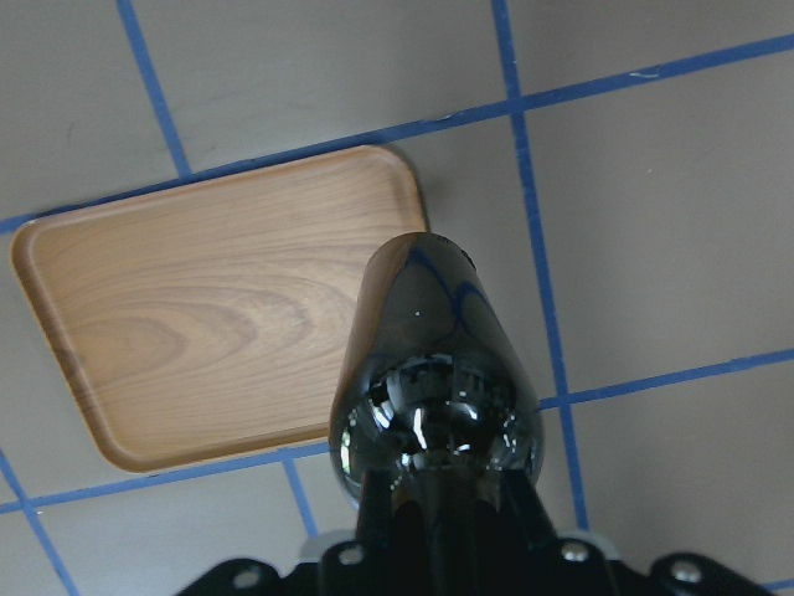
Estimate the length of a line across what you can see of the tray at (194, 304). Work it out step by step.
True size ≈ 22.8 cm
Edges: (205, 182), (264, 449)
Size in the image = √((264 - 205)² + (449 - 182)²) = 273 px
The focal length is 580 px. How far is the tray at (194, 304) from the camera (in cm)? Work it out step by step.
Depth = focal length × true size / size in the image = 580 × 22.8 / 273 = 48.4 cm
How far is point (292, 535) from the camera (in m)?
0.53
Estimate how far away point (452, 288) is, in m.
0.25
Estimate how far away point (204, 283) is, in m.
0.45
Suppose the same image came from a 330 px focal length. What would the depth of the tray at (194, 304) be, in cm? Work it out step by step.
Depth = focal length × true size / size in the image = 330 × 22.8 / 273 = 27.6 cm
